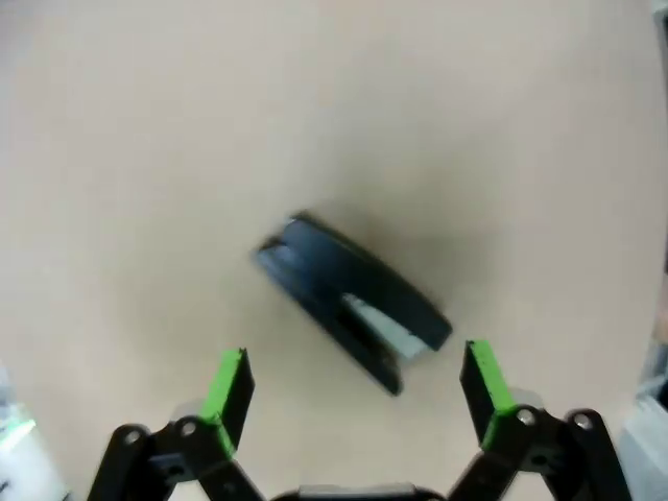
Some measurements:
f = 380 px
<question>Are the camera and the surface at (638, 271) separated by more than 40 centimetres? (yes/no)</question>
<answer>no</answer>
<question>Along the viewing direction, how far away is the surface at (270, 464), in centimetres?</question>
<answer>It's about 26.8 centimetres away.</answer>
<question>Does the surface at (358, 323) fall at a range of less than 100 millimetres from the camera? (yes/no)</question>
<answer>no</answer>
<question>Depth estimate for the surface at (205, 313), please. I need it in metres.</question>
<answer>0.233 metres from the camera.</answer>
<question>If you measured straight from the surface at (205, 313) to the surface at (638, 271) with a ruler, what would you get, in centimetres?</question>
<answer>Somewhere around 31.4 centimetres.</answer>
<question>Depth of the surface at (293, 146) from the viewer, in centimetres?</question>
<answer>Around 20.6 centimetres.</answer>
